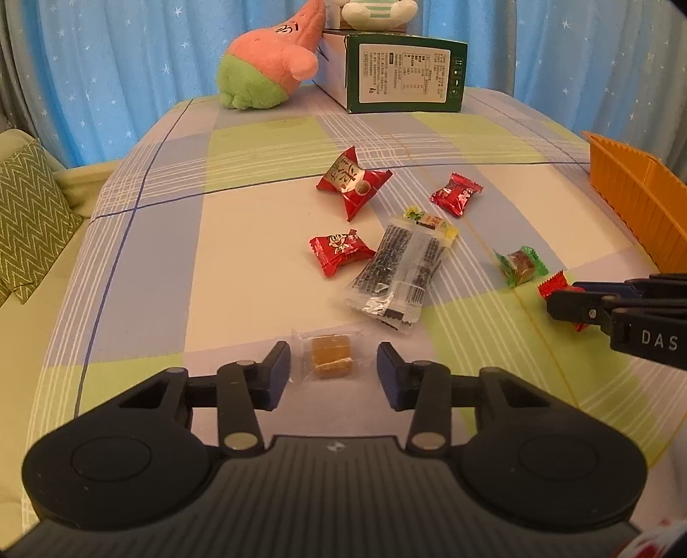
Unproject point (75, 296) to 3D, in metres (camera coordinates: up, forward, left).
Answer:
(-0.020, 0.198, 0.211)

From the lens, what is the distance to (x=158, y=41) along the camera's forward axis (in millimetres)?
618

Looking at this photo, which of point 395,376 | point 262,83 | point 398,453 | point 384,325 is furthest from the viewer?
point 262,83

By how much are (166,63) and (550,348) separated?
40.12 inches

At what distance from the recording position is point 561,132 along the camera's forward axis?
1.542 feet

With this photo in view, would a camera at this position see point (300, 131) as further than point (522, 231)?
Yes

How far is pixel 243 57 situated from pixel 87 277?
389 mm

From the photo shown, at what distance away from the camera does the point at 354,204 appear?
0.823 feet

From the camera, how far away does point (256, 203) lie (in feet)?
0.900

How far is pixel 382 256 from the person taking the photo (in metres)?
0.200

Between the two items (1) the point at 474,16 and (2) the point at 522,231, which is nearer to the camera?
(2) the point at 522,231

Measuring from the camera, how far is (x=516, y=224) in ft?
0.848

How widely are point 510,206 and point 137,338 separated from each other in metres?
0.335

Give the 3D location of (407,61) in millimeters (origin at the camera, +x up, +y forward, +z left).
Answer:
(312, 394, -107)

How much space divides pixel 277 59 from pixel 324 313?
0.407m

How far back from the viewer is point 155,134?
423mm

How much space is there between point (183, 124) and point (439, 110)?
420mm

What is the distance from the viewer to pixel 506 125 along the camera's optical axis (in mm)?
447

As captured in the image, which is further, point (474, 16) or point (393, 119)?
point (474, 16)

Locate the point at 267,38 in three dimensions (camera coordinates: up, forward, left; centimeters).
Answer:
(36.9, 40.2, 10.7)

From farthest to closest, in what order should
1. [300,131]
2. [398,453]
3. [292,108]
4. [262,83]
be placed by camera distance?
[292,108] > [262,83] > [300,131] > [398,453]

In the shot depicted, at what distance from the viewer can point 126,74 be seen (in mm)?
688

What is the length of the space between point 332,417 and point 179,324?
11.2cm
